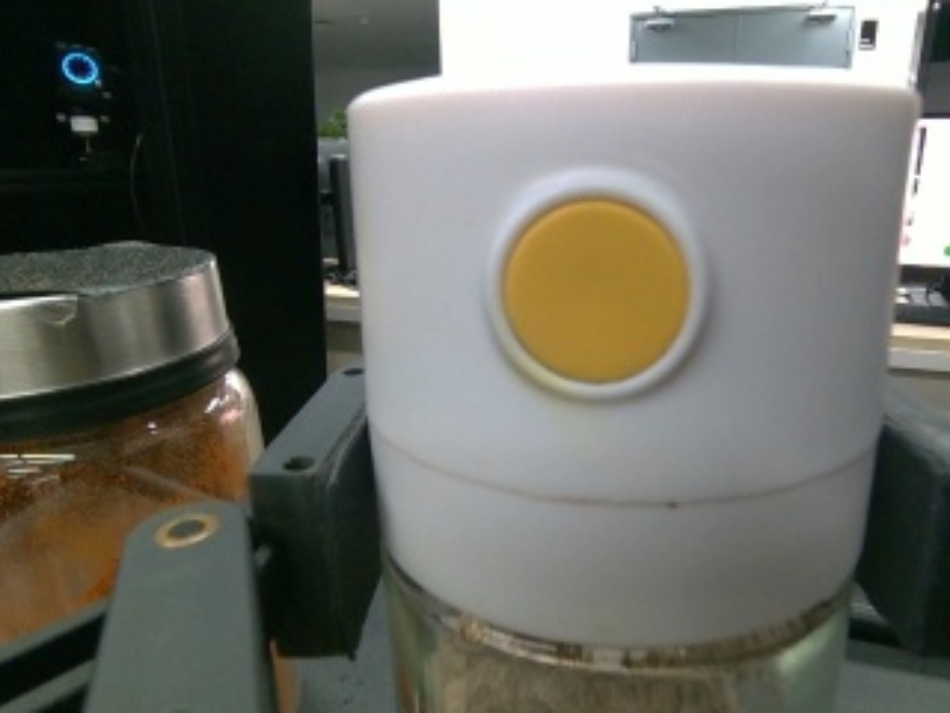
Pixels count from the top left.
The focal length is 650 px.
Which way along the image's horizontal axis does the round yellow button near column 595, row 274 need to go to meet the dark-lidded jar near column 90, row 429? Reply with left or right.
left
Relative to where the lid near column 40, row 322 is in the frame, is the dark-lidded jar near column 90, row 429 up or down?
down
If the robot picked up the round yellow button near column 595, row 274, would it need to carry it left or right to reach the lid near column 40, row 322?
left
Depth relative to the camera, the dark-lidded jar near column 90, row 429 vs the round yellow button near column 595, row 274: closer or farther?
farther
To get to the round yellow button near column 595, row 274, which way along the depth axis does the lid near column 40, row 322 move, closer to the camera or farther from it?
closer
